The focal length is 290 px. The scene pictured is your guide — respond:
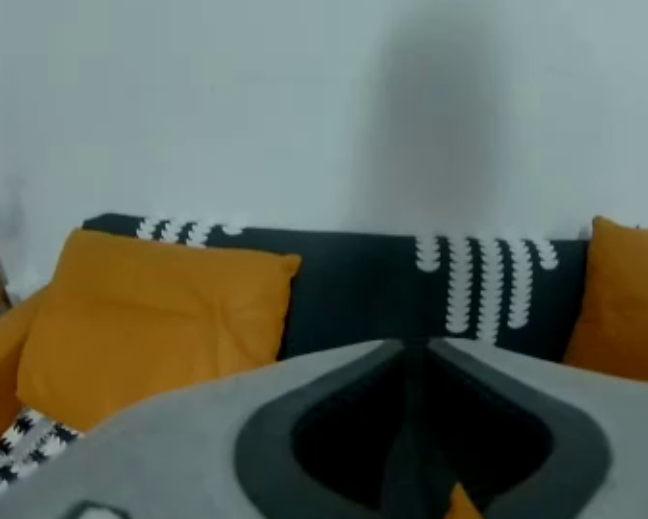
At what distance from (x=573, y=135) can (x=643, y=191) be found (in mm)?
281

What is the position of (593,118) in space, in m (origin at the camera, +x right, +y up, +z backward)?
(0.539, 0.281, -0.376)

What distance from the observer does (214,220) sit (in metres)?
0.644

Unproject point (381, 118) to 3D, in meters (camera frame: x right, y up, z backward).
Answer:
(0.095, 0.256, -0.480)

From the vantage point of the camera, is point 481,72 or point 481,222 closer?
point 481,72

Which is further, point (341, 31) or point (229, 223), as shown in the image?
point (229, 223)

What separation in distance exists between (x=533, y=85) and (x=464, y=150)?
0.642 ft

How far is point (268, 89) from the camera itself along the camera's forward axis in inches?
19.46

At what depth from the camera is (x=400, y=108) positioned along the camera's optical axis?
465 millimetres

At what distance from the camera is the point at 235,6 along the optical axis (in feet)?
1.413

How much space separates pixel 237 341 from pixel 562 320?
0.634m

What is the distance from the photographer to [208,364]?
44.3 centimetres

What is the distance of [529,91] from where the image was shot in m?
0.391

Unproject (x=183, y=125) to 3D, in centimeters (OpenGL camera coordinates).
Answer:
(-29.8, 25.4, -55.8)

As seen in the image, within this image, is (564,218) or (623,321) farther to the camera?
(564,218)

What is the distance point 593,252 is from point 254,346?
2.180ft

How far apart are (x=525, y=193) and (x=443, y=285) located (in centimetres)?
26.5

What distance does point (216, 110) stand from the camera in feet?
1.742

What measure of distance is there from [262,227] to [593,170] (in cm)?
73.9

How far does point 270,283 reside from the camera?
0.509 metres

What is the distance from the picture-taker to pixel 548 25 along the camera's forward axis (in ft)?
1.048
